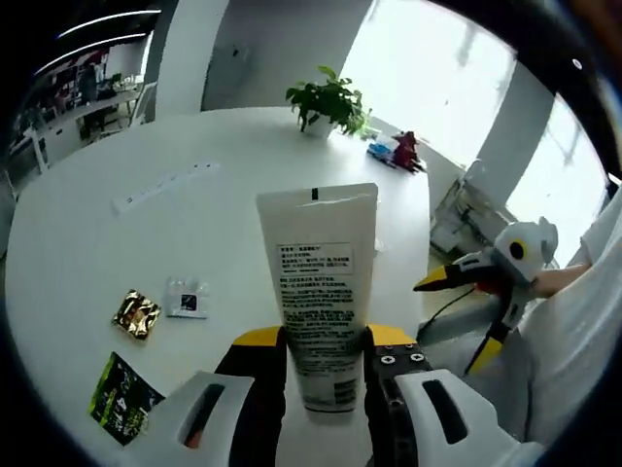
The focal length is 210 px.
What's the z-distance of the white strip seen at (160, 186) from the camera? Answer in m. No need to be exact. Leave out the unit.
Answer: 0.36
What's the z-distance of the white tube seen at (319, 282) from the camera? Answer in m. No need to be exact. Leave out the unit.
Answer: 0.09
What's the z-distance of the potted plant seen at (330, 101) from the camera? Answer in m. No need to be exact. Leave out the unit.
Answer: 0.78
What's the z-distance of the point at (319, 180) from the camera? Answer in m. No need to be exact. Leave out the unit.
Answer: 0.58
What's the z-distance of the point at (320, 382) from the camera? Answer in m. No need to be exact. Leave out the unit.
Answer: 0.10
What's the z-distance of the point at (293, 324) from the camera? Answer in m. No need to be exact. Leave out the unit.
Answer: 0.10
